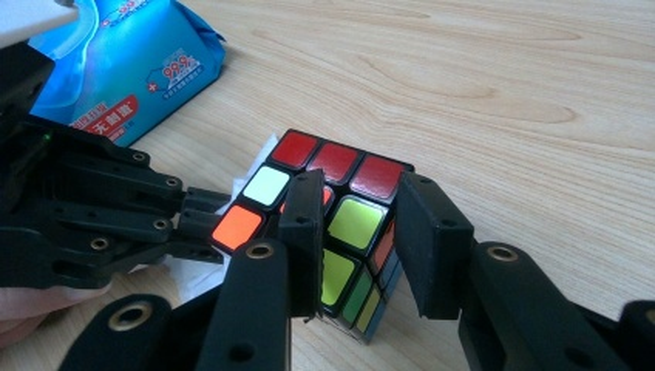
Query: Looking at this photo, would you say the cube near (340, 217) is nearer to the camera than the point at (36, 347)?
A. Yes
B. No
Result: A.
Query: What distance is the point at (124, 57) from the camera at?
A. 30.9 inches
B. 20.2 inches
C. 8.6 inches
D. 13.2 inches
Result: C.
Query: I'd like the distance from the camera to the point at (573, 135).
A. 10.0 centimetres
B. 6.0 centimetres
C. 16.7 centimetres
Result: C.
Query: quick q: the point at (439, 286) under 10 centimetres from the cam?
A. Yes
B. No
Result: A.
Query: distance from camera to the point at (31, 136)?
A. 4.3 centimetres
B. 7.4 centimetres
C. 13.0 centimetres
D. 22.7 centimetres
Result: C.
